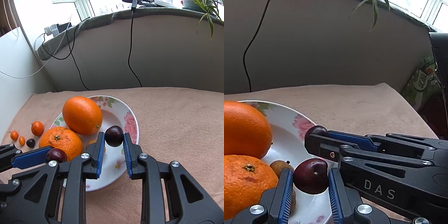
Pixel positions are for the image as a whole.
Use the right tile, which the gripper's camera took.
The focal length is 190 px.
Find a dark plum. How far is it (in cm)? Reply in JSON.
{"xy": [311, 176], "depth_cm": 11.2}
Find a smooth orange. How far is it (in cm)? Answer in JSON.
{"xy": [236, 129], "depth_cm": 16.2}
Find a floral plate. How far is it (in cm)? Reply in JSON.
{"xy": [290, 117], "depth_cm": 23.8}
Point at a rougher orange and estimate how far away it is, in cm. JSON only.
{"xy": [236, 188], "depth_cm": 11.7}
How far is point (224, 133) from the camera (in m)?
0.159
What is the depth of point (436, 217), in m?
0.069
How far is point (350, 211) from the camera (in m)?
0.077
